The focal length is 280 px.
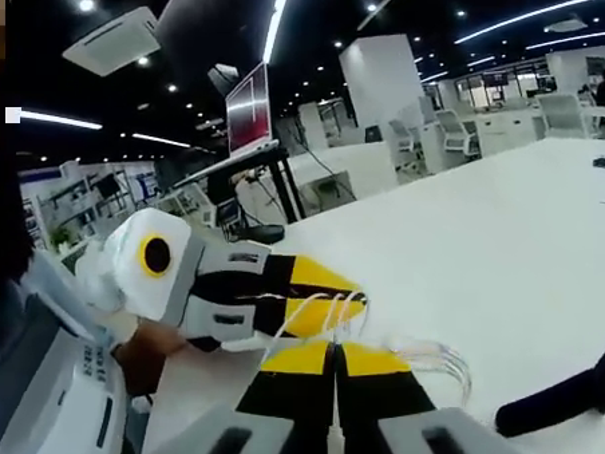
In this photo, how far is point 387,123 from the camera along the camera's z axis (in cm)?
436.0

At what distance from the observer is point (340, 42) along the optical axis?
447.5 centimetres

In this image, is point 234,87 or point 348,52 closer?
point 234,87

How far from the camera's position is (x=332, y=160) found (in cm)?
211.7

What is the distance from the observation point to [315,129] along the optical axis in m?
5.68

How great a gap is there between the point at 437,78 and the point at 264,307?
20.625 feet

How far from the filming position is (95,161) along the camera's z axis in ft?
16.52

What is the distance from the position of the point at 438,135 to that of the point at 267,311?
370.3 cm

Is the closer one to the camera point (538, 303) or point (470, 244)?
point (538, 303)

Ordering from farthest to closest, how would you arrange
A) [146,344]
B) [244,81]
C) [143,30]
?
[143,30]
[244,81]
[146,344]

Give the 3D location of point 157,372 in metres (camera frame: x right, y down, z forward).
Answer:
(-0.170, 0.164, 0.260)

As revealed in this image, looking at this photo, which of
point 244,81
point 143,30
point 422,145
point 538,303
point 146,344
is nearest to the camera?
point 538,303

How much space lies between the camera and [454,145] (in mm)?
2945

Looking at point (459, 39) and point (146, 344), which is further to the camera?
point (459, 39)

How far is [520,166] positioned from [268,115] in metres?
0.67

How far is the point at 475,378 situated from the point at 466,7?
5399 millimetres

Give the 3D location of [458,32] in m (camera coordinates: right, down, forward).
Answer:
(2.964, -3.886, 3.984)

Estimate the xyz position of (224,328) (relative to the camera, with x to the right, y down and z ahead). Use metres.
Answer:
(-0.052, 0.065, 0.171)

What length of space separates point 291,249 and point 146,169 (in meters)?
6.60

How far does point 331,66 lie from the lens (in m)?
5.29

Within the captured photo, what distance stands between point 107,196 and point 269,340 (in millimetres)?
5941

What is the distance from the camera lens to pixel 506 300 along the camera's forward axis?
0.18 m

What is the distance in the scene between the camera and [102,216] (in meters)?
4.66
